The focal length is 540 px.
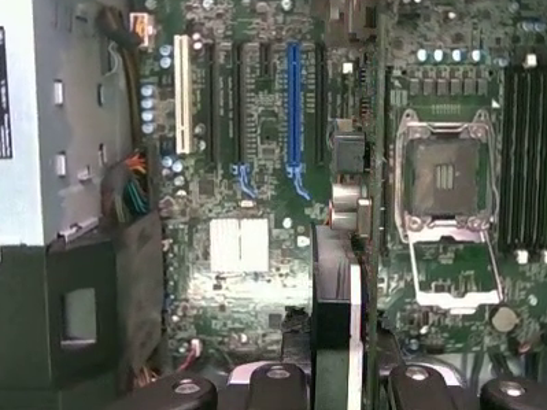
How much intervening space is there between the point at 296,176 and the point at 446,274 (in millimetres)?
143

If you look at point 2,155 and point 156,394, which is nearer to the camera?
point 156,394

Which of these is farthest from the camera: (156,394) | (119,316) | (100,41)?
(100,41)

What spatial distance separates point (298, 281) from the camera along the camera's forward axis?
0.43 meters

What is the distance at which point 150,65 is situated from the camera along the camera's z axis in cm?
40.2

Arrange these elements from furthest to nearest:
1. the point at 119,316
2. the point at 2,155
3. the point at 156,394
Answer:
the point at 119,316 > the point at 2,155 > the point at 156,394

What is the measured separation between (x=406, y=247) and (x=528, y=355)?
142 millimetres

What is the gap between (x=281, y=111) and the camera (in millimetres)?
405

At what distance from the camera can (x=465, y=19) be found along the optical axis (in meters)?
0.39

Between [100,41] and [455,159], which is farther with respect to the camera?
[455,159]

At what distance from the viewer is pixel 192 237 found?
1.393ft

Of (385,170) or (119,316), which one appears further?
(385,170)

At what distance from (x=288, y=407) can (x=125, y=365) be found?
268mm

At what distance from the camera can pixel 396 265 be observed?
42.1 cm

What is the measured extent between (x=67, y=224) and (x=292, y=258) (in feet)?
0.58

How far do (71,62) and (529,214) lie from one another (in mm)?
341

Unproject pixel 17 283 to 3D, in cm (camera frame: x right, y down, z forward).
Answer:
(-12.7, 3.9, 28.1)

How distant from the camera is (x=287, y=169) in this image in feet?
1.33

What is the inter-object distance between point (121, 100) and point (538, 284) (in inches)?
13.76

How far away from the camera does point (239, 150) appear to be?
408 mm

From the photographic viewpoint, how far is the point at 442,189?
0.41 m

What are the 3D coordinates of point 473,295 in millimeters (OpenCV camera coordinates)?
(141, 64, 376)

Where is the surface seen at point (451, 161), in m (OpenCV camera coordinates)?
(0.137, -0.033, 0.404)
